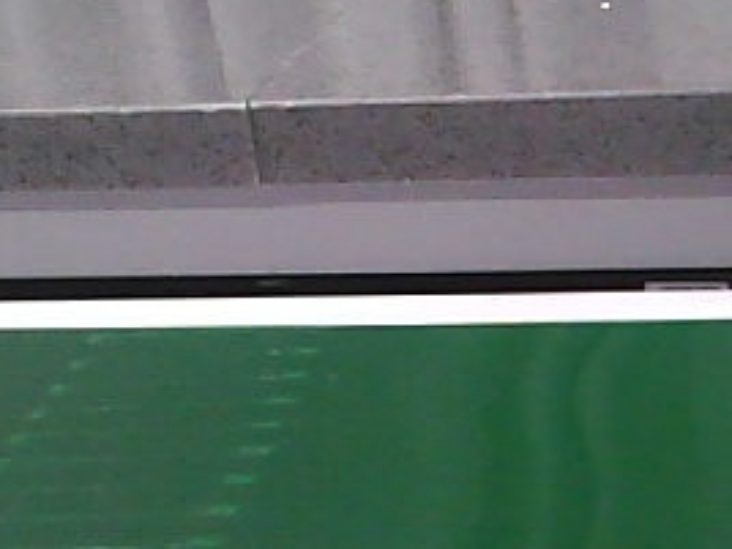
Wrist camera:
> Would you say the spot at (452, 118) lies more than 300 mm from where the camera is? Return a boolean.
True
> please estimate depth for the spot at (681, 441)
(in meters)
0.359
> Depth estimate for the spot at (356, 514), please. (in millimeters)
347
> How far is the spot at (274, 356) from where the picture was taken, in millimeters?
434
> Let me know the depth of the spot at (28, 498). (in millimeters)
375
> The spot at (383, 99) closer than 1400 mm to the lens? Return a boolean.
True
